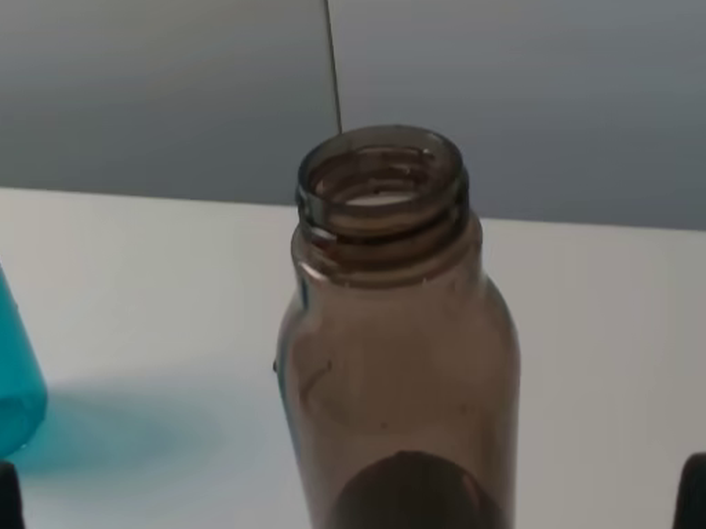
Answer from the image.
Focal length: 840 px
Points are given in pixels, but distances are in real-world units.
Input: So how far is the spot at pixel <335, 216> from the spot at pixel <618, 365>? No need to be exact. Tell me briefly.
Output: It's about 29cm.
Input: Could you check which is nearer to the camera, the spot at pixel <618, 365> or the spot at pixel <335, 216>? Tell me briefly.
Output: The spot at pixel <335, 216> is closest.
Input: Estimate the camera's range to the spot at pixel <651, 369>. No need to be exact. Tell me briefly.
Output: Approximately 42cm.
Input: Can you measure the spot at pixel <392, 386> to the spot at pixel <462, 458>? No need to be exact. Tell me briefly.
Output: That's roughly 3cm.
